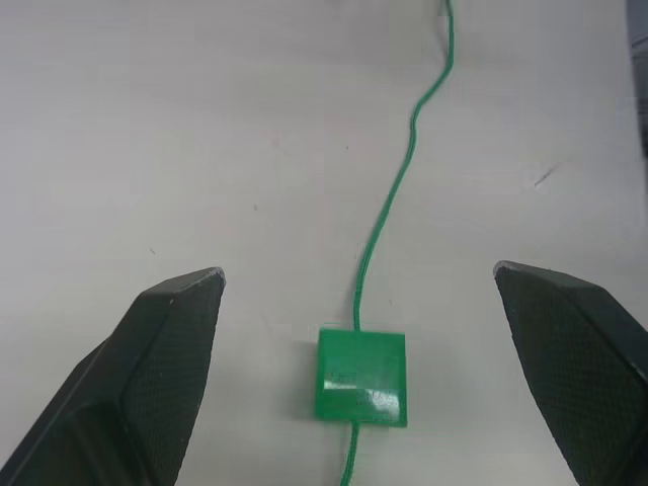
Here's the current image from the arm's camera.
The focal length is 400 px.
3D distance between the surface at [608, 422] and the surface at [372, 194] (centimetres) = 13.3
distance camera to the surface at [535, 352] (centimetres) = 8.1
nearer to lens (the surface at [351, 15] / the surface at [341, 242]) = surface at [341, 242]
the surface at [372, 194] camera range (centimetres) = 18.3
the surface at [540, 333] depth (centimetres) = 8.0
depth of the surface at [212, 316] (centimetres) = 9.2
